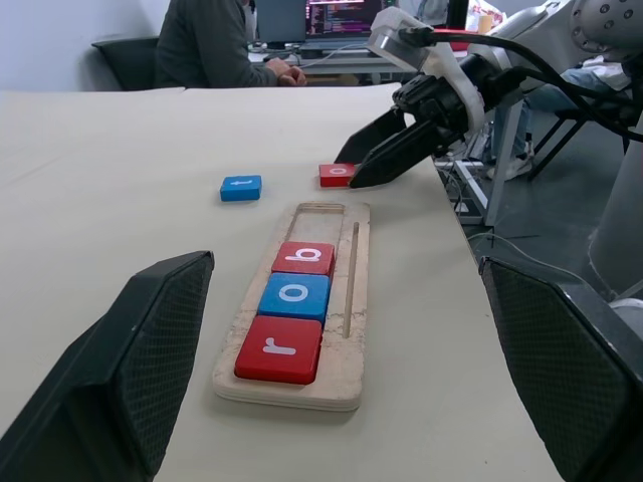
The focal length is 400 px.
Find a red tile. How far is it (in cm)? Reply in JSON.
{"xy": [279, 350], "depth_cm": 15.4}
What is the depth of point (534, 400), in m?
0.08
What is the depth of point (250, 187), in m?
0.29
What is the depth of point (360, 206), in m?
0.27
